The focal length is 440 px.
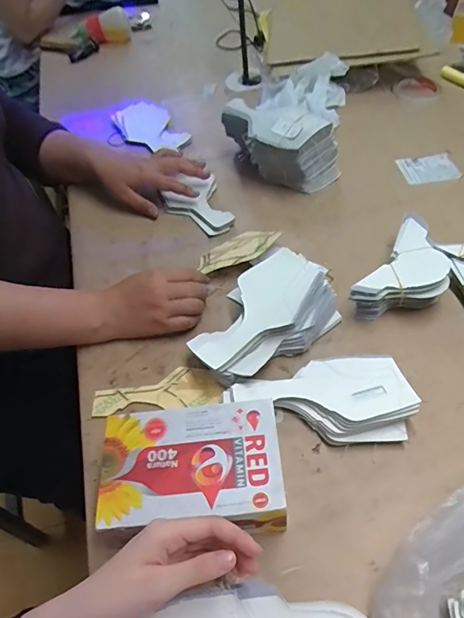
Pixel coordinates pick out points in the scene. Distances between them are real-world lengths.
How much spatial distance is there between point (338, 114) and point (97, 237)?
0.49 m

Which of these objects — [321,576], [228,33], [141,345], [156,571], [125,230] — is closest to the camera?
[156,571]

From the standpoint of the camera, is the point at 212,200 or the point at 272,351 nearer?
the point at 272,351

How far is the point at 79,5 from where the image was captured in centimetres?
120.7

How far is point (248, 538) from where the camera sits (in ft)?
1.00

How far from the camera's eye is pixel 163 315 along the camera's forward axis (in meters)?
0.54

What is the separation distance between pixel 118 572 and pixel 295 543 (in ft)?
0.53

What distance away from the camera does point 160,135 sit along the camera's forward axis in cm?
85.7

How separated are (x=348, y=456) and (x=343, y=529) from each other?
7.3 centimetres

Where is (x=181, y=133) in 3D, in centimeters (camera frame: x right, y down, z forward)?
(-8.6, -30.0, 85.0)

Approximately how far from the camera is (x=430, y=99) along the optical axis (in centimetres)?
86.4

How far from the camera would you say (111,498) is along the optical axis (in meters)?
0.36

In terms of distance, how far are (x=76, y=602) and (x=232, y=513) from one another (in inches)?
4.99

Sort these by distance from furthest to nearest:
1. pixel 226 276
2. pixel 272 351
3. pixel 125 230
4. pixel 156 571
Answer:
pixel 125 230 > pixel 226 276 > pixel 272 351 > pixel 156 571

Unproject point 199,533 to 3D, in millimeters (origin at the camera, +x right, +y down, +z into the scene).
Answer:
(-24, 167, 306)

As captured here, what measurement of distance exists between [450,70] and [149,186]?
24.52 inches

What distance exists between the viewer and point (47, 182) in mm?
833

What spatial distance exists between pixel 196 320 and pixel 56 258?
0.827ft

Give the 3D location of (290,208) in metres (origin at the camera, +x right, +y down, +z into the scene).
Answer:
(0.092, -0.148, 0.706)

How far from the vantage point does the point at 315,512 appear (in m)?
0.39

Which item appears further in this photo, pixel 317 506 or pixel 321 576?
pixel 317 506

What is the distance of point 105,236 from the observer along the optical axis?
70.0cm

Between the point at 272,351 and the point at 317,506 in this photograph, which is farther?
the point at 272,351
